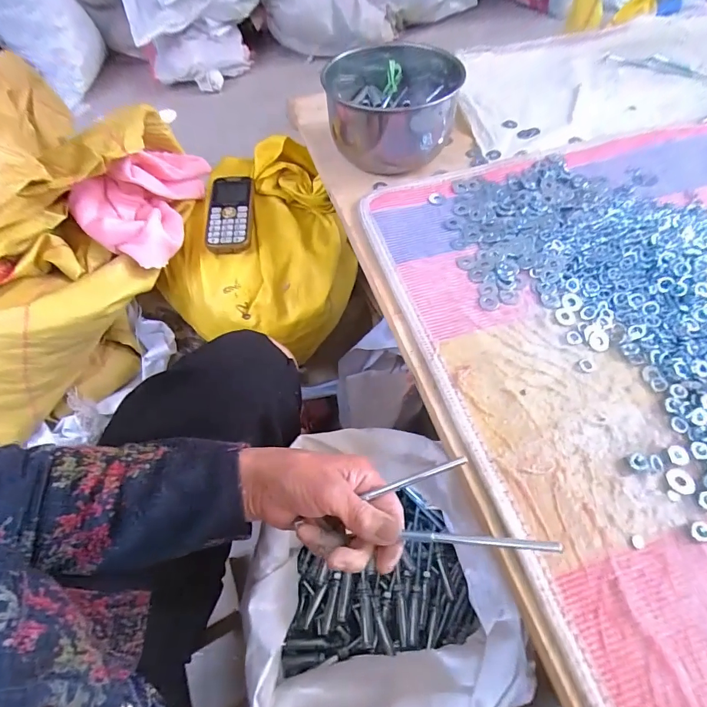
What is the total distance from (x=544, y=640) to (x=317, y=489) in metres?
0.175

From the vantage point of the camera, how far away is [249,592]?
0.394m

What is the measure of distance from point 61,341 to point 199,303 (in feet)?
0.518

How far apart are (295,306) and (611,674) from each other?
449mm

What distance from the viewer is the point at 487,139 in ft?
1.909

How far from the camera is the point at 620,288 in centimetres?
40.3

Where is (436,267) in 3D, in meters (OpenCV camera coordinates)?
(0.087, -0.091, 0.435)

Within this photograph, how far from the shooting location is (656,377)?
1.173ft

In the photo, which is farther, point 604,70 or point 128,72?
point 128,72

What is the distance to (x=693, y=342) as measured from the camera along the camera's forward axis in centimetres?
36.1

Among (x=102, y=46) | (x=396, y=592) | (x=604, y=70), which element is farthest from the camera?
(x=102, y=46)

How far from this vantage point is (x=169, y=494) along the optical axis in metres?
0.324

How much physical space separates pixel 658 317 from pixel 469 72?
0.512m

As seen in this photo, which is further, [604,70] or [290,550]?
[604,70]

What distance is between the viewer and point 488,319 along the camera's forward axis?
400 mm

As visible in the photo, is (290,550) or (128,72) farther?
(128,72)

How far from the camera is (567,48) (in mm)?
705

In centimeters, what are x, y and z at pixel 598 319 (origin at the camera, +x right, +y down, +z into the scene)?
(23.2, -3.3, 39.2)

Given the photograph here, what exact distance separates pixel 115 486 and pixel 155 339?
316mm

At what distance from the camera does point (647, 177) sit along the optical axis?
52.1cm

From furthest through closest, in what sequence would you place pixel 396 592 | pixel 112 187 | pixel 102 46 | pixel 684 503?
pixel 102 46
pixel 112 187
pixel 396 592
pixel 684 503

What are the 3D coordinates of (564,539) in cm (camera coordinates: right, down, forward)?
(14.8, 13.1, 29.1)

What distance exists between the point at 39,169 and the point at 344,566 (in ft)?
1.596
